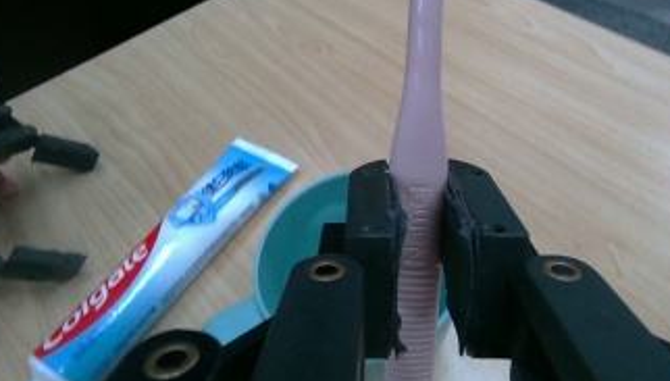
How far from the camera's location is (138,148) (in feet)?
1.27

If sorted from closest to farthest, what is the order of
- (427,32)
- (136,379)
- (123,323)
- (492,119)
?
(136,379)
(427,32)
(123,323)
(492,119)

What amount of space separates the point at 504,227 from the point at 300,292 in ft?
0.12

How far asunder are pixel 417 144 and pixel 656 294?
0.822 ft

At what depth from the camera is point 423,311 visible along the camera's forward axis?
0.326 ft

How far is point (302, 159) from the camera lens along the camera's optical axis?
354mm

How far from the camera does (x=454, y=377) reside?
247 mm

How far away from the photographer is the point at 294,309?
64mm

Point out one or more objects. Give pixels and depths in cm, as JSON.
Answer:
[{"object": "teal mug", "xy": [294, 225], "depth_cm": 21.7}, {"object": "pink toothbrush", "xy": [419, 119], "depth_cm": 8.7}]

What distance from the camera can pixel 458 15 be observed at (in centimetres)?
43.1

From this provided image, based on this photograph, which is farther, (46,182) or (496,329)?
(46,182)

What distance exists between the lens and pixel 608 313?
58mm

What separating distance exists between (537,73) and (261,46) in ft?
0.85

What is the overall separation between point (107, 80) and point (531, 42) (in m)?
0.40

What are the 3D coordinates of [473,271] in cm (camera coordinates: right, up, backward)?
(2.3, -1.4, -7.5)

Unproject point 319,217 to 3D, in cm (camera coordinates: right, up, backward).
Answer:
(-0.7, -1.3, -22.7)

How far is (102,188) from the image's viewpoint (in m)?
0.37
